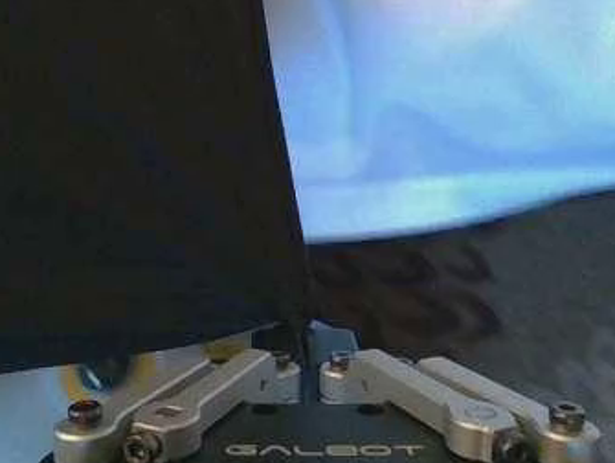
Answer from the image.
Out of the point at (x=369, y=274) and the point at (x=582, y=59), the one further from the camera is the point at (x=369, y=274).
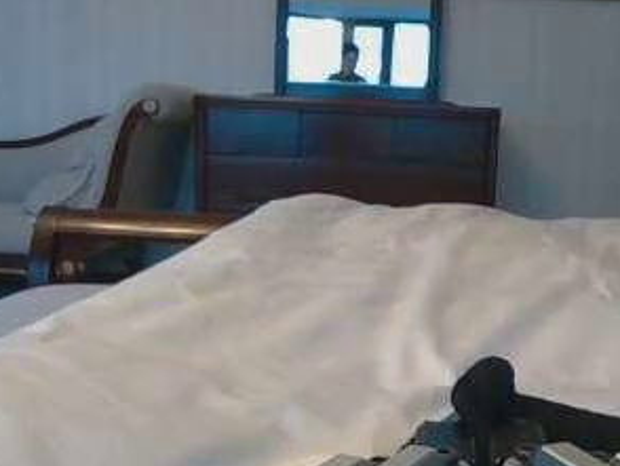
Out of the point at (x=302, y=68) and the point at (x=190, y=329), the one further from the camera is the point at (x=302, y=68).
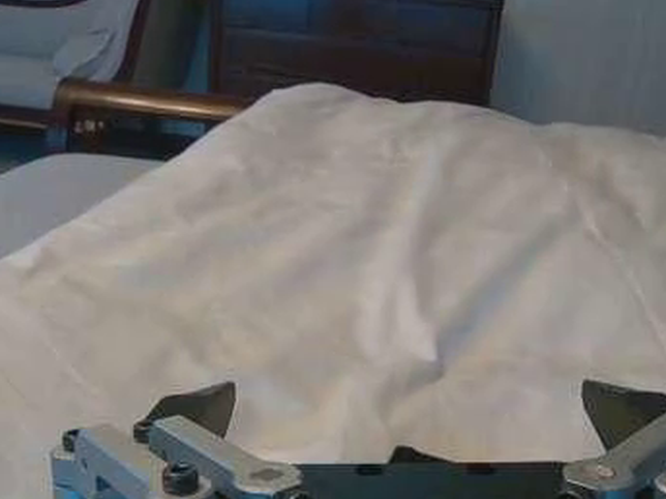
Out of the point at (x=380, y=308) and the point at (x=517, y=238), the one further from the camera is the point at (x=517, y=238).
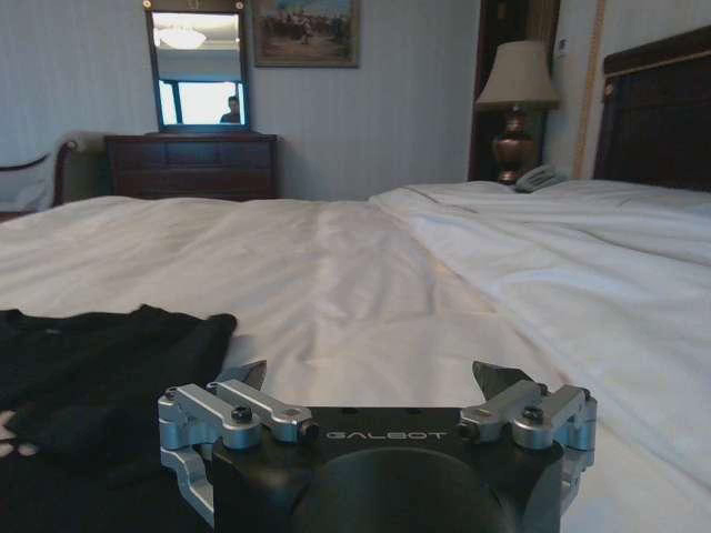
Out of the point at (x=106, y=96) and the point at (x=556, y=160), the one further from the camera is the point at (x=106, y=96).
